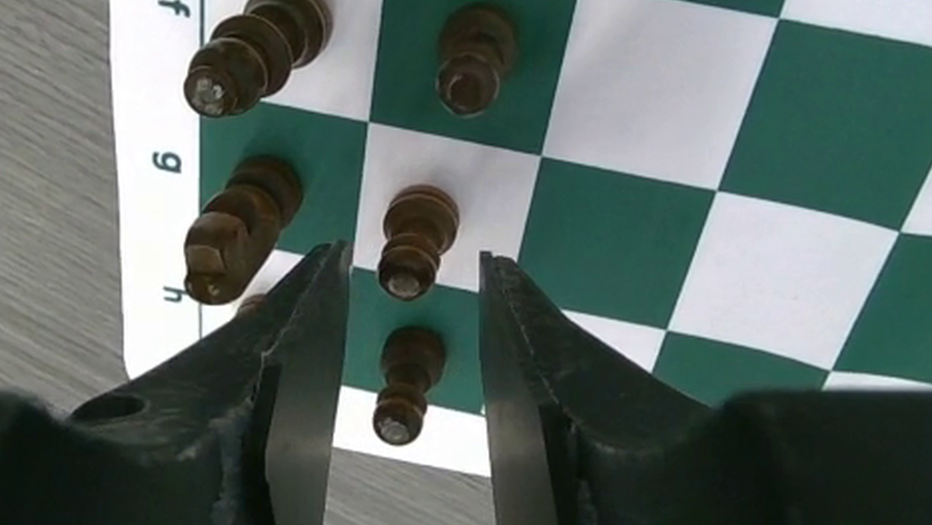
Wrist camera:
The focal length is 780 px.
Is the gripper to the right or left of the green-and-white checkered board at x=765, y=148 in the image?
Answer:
left
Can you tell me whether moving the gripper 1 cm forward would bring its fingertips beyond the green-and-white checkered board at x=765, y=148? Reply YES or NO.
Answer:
NO
